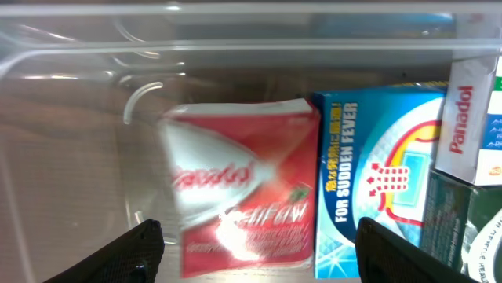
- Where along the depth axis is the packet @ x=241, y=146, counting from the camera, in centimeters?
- 11.5 centimeters.
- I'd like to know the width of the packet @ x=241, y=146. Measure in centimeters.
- 6.7 centimeters.
